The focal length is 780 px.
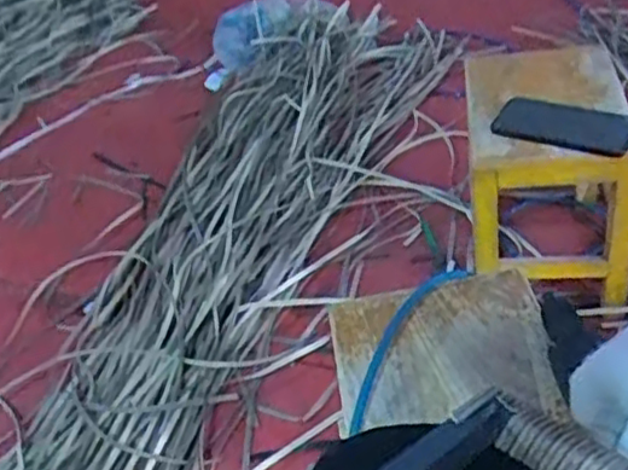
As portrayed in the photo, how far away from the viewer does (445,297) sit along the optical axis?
2.454 ft

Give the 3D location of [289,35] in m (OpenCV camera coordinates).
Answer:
(-0.061, -0.489, 1.907)

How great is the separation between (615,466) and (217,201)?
1.064 metres

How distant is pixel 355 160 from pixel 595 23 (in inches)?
26.54

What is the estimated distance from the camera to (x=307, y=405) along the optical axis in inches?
39.91

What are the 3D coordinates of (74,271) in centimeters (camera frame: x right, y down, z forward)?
(-39.4, 6.0, 127.6)

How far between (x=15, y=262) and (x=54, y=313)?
0.140 m

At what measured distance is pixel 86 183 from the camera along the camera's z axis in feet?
4.785

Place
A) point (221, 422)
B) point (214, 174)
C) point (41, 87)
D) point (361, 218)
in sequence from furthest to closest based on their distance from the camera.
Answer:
point (41, 87)
point (214, 174)
point (361, 218)
point (221, 422)

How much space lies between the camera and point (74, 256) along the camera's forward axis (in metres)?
1.338

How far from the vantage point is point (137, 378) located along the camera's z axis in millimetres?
1044

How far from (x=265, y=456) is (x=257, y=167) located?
0.638 m

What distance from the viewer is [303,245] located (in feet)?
4.121

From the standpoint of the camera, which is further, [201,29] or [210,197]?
[201,29]

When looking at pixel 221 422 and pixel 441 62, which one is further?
pixel 441 62

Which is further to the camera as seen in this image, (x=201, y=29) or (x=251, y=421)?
(x=201, y=29)

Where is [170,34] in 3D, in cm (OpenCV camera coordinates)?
(-35.8, -50.2, 194.8)

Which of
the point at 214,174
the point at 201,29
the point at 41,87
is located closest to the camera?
the point at 214,174

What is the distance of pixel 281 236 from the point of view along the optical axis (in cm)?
127.6

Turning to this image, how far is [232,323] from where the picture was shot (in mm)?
1122

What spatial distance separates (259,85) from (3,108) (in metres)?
0.574

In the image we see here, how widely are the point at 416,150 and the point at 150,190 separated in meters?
0.499

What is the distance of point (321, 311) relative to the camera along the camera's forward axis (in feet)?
3.715
